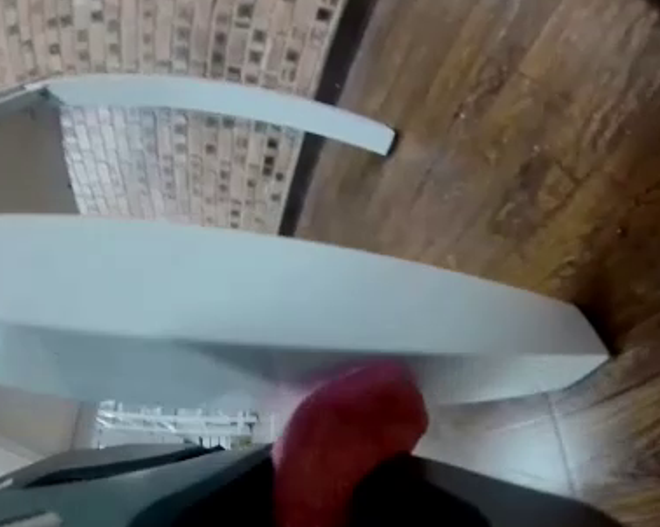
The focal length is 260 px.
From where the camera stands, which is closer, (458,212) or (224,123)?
(458,212)

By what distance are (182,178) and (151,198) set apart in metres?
0.201

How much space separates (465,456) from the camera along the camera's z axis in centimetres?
24.0

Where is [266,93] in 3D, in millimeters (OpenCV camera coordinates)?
(-107, -304, 433)

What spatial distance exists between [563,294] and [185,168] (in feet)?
4.144

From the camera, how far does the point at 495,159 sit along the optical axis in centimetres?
29.3

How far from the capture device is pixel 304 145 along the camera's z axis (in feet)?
3.486

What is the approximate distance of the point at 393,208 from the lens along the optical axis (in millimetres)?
506

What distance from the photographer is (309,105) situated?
0.459 meters

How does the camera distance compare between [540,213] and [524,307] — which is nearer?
[524,307]

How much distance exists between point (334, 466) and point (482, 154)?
0.376 m

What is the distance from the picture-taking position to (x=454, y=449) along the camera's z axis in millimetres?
258

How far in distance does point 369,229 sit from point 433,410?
1.310 feet

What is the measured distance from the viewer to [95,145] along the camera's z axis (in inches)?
33.69

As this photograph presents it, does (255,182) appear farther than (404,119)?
Yes

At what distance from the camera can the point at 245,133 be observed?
3.241 feet

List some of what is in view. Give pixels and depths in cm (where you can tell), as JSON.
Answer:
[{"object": "grey counter leg", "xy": [208, 290]}, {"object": "red-pink cloth", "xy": [343, 428], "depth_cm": 7.0}, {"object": "dark wooden floor", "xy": [573, 123]}]

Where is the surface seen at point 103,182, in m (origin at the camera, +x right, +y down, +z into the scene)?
(-1.021, -0.421, 0.984)
